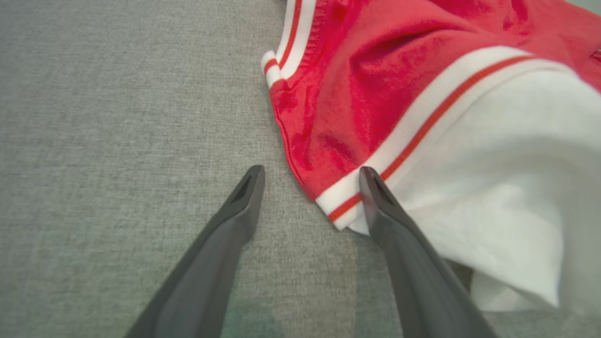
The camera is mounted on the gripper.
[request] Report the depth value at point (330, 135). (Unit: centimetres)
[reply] Looks like 10.1 cm.
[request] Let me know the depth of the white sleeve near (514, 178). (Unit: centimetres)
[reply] Looks like 7.7 cm.
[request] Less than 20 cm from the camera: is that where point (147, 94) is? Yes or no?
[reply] Yes
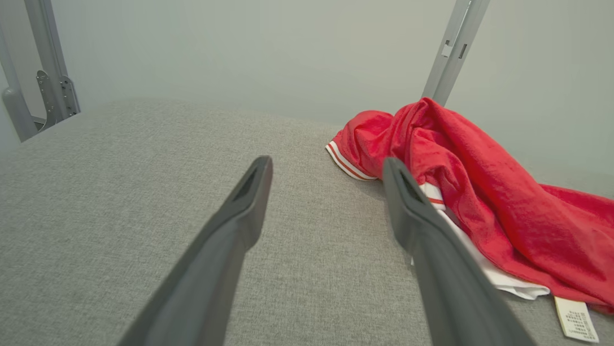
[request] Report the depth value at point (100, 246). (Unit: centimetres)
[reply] Looks like 21.2 cm.
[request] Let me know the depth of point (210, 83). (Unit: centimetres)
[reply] Looks like 72.0 cm.
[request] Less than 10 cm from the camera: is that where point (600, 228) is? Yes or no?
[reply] No
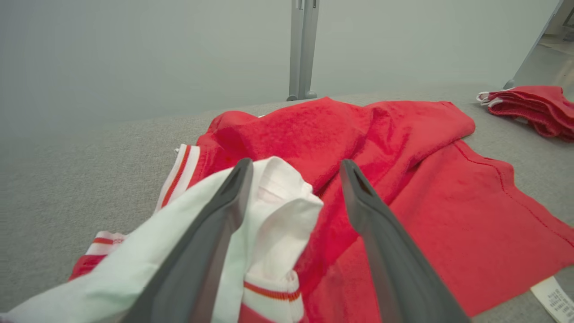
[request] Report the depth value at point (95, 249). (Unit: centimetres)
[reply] Looks like 13.9 cm.
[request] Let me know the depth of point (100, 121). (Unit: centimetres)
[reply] Looks like 54.3 cm.
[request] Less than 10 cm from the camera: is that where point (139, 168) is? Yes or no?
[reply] No
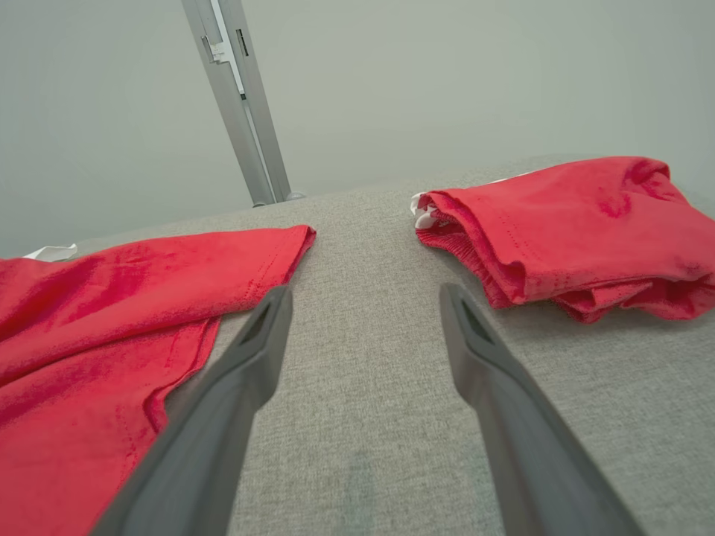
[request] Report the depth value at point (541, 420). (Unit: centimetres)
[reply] Looks like 6.7 cm.
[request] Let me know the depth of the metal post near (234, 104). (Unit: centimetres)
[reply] Looks like 56.9 cm.
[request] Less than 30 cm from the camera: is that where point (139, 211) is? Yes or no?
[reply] No
